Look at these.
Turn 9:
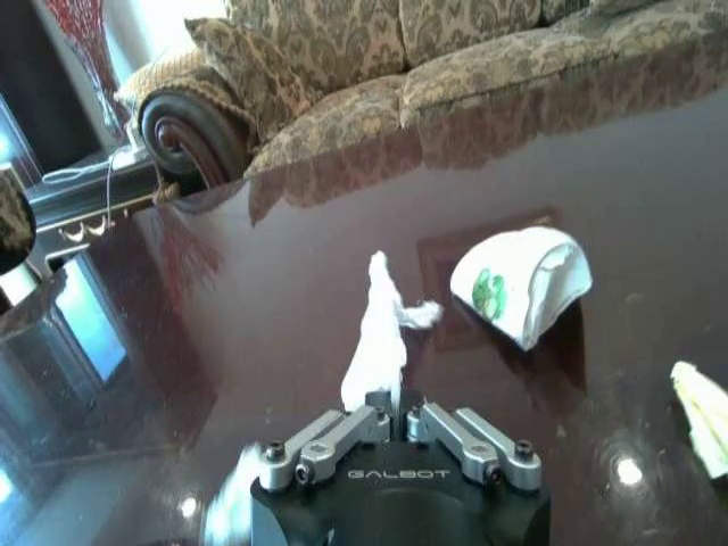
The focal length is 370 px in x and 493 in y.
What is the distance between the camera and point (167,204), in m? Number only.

0.799

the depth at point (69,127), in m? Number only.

2.051

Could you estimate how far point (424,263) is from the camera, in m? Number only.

0.378

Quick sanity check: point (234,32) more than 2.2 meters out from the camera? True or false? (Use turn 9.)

False

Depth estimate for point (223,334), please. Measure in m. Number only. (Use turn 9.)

0.383

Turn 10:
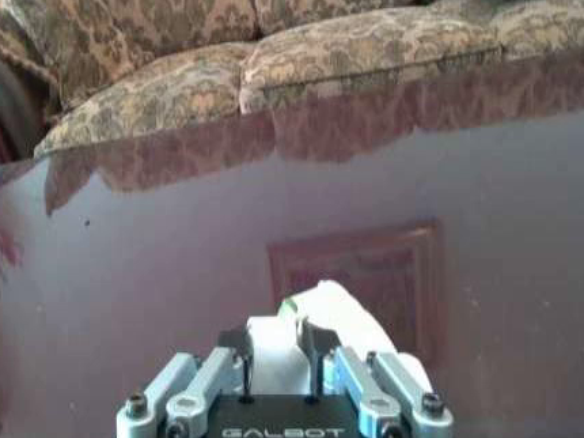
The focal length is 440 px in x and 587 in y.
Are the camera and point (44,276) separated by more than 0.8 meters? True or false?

False

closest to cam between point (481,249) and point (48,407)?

point (48,407)

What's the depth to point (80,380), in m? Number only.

0.273

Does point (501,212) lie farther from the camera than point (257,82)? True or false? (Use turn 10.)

False

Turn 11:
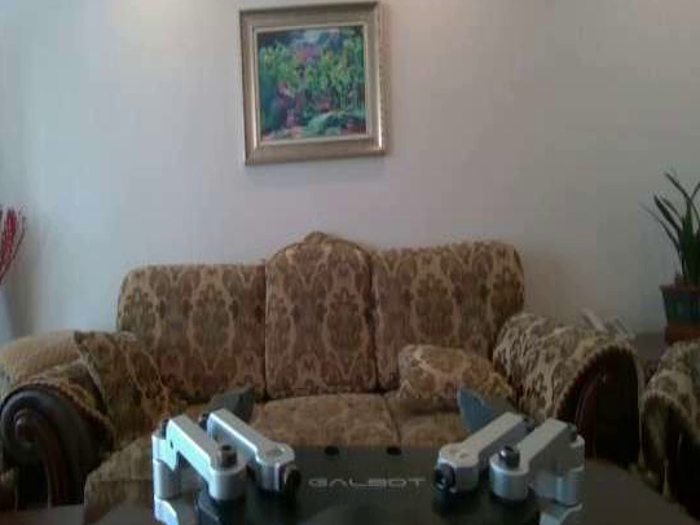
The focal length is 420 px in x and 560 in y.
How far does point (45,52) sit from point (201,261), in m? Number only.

1.259

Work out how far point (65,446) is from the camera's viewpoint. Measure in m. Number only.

1.427

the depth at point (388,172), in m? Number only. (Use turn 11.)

2.375

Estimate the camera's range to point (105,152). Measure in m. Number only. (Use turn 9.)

1.715

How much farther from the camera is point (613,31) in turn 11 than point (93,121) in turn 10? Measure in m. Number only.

1.392

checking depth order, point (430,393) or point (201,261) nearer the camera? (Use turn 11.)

point (430,393)

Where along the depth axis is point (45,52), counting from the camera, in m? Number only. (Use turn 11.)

2.290

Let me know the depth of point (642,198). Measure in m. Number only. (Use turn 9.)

0.358

